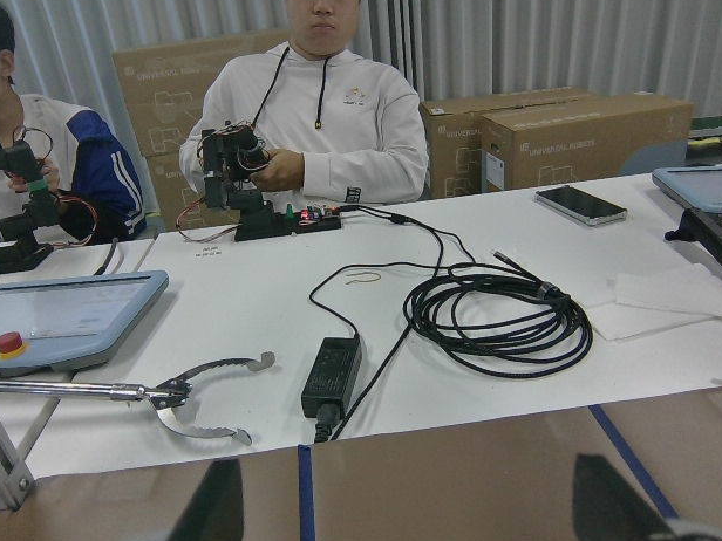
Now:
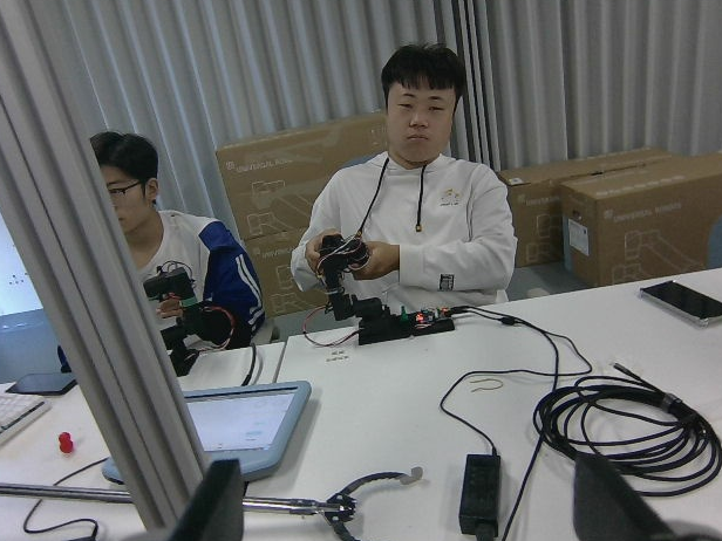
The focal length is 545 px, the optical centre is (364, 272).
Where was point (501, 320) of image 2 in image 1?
[390, 218]
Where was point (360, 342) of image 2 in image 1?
[237, 238]
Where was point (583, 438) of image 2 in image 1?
[451, 323]
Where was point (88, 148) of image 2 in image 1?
out of view
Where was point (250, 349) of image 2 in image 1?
[112, 244]
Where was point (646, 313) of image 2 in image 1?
[539, 214]
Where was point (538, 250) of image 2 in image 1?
[456, 185]
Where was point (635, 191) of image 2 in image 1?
[552, 125]
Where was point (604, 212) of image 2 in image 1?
[520, 145]
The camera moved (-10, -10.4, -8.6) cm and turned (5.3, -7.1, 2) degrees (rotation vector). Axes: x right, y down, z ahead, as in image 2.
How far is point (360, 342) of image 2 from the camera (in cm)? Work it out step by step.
Same point in image 1: (237, 238)
Lens distortion: small
Corrected for the turn = (237, 238) rotated by (-5.3, 7.1, -2) degrees = (306, 292)
Shift in x = 306 - 360 = -54 px
Pixels from centre = 306 - 364 = -58 px
Depth = (focal length * move right - pixels from centre * move ahead) / shift = (545 * (-10) - (-58) * (-8.6)) / (-54) = (-5450 - 498.8) / (-54) = -5948.8 / (-54) = 110.2 cm
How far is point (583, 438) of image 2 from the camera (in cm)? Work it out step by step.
Same point in image 1: (451, 323)
Lens distortion: small
Corrected for the turn = (451, 323) rotated by (-5.3, 7.1, -2) degrees = (526, 372)
Shift in y = 372 - 438 = -66 px
Pixels from centre = 372 - 272 = 100 px
Depth = (focal length * move down - pixels from centre * move ahead) / shift = (545 * (-10.4) - 100 * (-8.6)) / (-66) = (-5668 - (-860)) / (-66) = -4808 / (-66) = 72.8 cm
